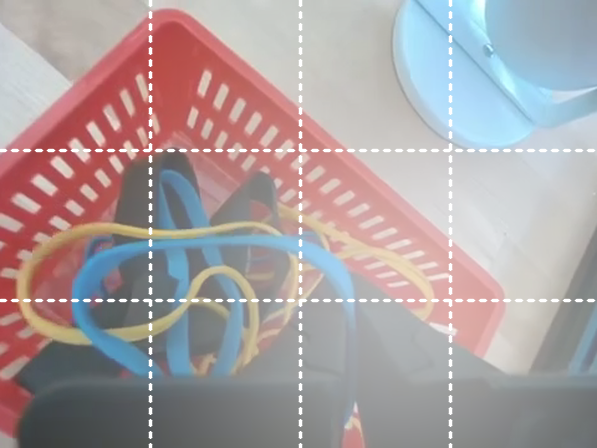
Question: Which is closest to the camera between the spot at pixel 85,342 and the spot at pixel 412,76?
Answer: spot at pixel 85,342

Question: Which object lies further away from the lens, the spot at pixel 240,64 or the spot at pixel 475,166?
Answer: spot at pixel 475,166

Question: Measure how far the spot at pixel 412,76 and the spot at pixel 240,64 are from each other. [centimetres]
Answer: 11.5

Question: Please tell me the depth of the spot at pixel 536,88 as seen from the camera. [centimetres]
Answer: 22.1

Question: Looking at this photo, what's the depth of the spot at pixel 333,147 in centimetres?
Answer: 13.3

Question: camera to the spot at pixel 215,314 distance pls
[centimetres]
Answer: 13.2

